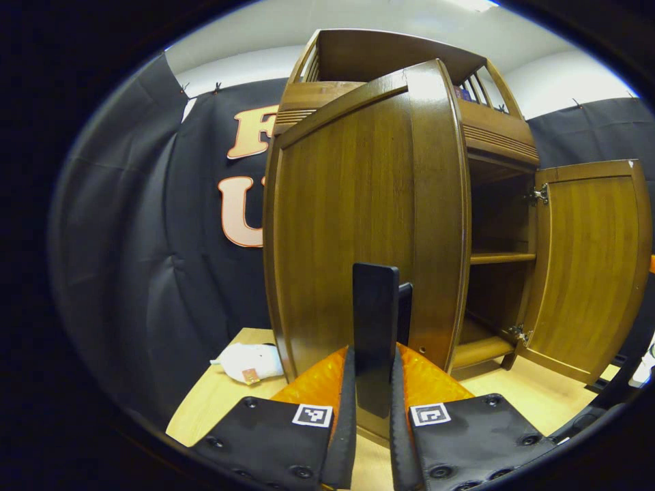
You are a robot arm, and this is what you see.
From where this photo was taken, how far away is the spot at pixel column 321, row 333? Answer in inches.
I'd estimate 9.7 in.
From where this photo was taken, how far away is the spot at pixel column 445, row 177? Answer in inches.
I'd estimate 4.5 in.
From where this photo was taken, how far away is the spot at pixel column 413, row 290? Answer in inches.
I'd estimate 5.4 in.
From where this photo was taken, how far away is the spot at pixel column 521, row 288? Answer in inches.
I'd estimate 14.3 in.
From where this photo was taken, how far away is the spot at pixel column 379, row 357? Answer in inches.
I'd estimate 4.4 in.
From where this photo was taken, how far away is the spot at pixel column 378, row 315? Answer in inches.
I'd estimate 4.5 in.
